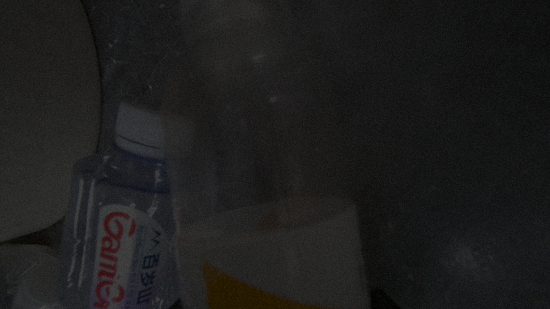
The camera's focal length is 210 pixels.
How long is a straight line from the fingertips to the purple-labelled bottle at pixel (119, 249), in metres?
about 0.070 m
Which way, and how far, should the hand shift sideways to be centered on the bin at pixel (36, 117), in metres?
left 0.138 m
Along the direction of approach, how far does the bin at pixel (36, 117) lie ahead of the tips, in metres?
about 0.061 m
